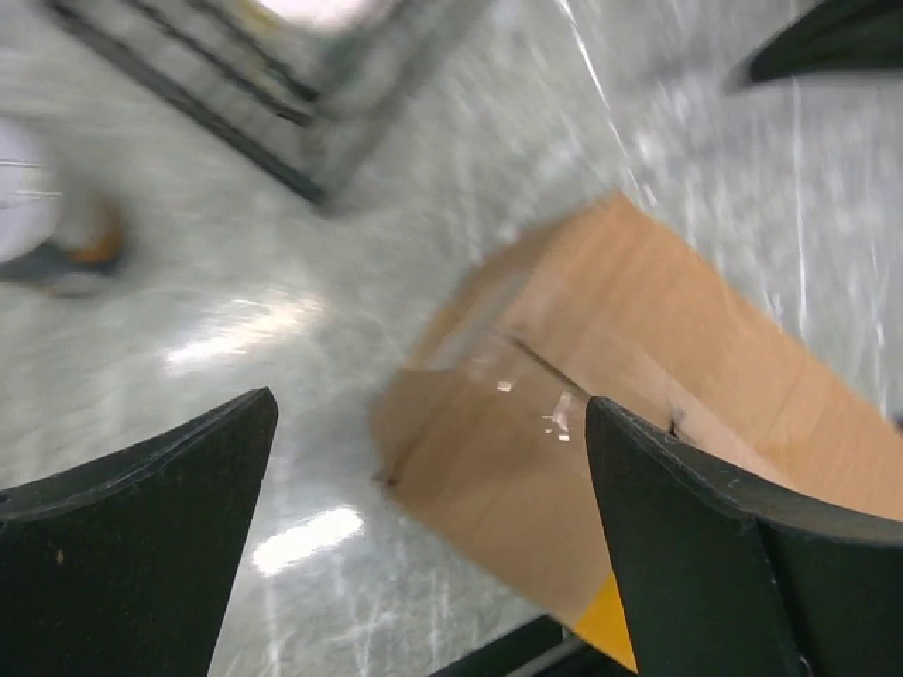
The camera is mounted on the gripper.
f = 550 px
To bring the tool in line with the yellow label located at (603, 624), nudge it right.
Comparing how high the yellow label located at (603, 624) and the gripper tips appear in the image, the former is lower.
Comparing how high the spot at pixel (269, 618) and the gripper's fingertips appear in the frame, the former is lower.
